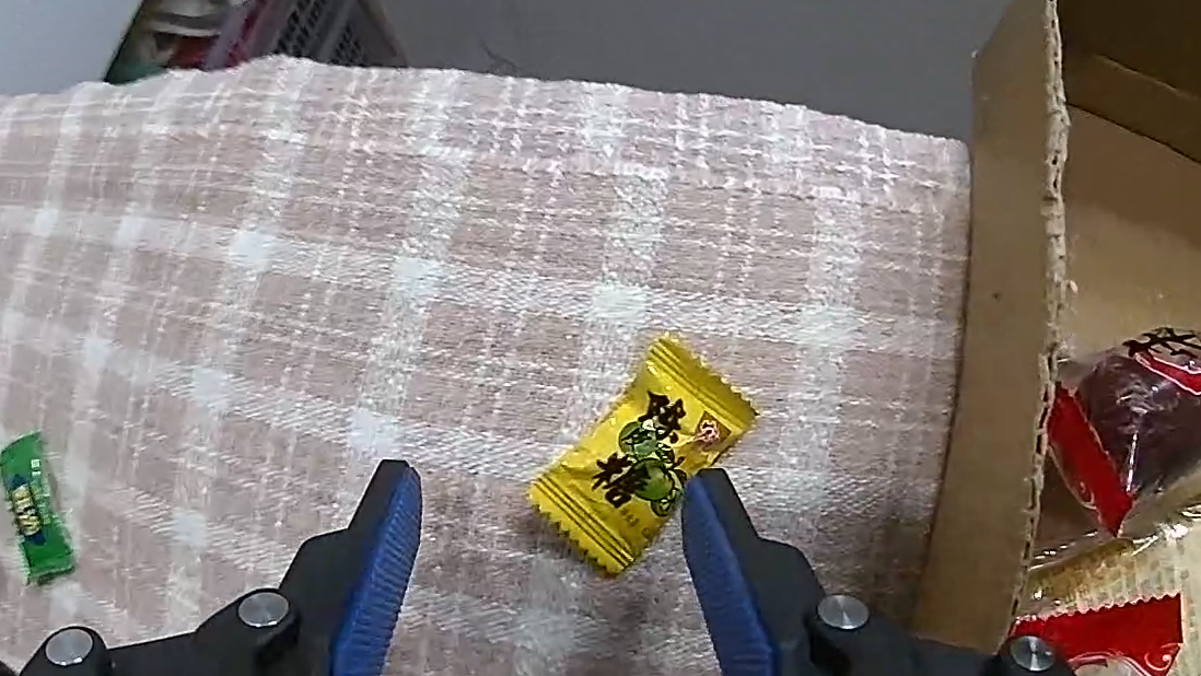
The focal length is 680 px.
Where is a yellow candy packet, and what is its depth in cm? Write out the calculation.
Location: (609, 490)
Edge pixels: (569, 538), (712, 372)
Apparent size = √((712 − 569)² + (538 − 372)²) = 219 px
Actual size ≈ 4.5 cm
Distance = focal length × actual size ÷ apparent size = 680 × 4.5 ÷ 219 = 14.0 cm
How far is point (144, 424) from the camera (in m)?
0.157
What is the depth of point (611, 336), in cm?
14.9
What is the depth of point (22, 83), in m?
0.294
